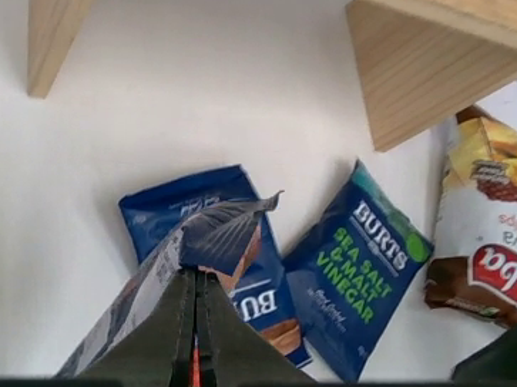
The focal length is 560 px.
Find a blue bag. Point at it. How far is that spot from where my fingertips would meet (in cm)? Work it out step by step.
Where the fingertips would meet: at (200, 286), depth ≈ 14.9 cm
Blue bag: at (352, 266), depth ≈ 52.0 cm
Forward = object depth − fingertip depth = 52.0 − 14.9 = 37.1 cm
Right of the fingertips ≈ 13.8 cm
Down from the fingertips ≈ 3.0 cm
Distance = √(forward² + right² + down²) = √(37.1² + 13.8² + 3.0²) = 39.7 cm
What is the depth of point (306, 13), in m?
0.653
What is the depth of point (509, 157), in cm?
61.7
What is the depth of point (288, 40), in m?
0.623
